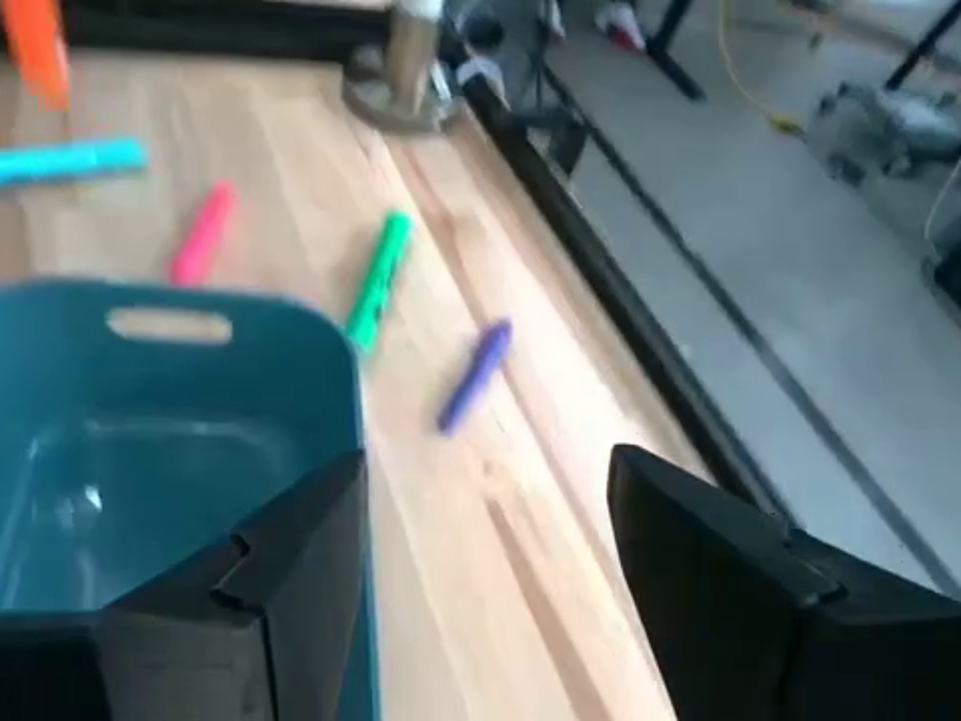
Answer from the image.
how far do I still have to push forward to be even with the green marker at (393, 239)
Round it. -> approximately 31 centimeters
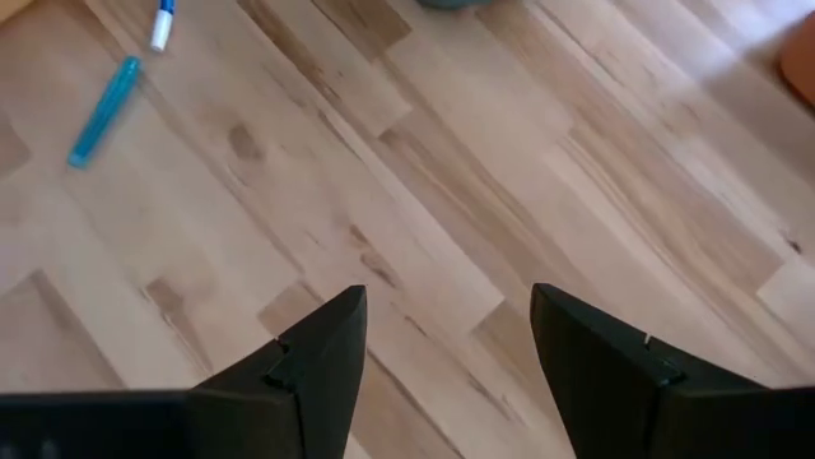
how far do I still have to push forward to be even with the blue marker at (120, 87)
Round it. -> approximately 21 centimeters
